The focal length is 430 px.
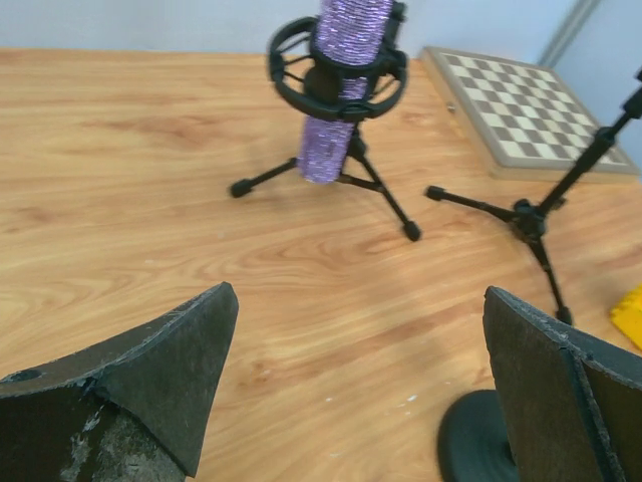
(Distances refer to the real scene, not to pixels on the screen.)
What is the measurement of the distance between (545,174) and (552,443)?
1.884ft

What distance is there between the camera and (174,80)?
528mm

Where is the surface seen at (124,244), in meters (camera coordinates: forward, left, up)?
(0.376, 0.162, -0.003)

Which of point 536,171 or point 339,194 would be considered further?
point 536,171

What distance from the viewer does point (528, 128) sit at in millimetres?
628

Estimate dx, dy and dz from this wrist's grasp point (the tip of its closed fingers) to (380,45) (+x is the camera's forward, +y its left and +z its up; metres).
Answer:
(0.142, -0.028, 0.151)

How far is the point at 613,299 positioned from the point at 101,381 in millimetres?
554

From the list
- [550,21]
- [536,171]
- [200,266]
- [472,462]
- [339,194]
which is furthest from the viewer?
[550,21]

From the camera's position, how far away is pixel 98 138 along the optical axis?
443mm

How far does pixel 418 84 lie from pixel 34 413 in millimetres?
697

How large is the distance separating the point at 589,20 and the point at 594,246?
50.7 centimetres

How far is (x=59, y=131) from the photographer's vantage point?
436mm

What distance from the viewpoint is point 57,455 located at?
66 mm

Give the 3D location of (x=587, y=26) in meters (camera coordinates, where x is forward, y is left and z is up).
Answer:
(0.773, -0.504, 0.406)

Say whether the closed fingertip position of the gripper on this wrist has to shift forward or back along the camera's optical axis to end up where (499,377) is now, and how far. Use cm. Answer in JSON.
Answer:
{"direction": "back", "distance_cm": 2.1}

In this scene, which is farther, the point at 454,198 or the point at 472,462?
the point at 454,198

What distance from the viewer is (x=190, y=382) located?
11.3cm

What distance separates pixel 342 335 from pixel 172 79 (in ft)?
1.21

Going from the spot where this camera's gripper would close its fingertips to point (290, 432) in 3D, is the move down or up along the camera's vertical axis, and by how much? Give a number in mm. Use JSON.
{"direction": "down", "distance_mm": 118}

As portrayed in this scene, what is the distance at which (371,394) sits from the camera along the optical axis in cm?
34.2

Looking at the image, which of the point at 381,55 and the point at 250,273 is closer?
the point at 381,55

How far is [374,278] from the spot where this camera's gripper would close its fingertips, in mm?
270

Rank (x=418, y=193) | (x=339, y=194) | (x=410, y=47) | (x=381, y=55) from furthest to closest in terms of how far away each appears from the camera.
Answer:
1. (x=410, y=47)
2. (x=418, y=193)
3. (x=339, y=194)
4. (x=381, y=55)

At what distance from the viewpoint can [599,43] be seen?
76.0cm

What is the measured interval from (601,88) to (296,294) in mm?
754

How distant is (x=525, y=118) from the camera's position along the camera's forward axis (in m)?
0.64

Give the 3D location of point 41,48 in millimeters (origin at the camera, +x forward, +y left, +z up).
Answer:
(505, 305, 211)
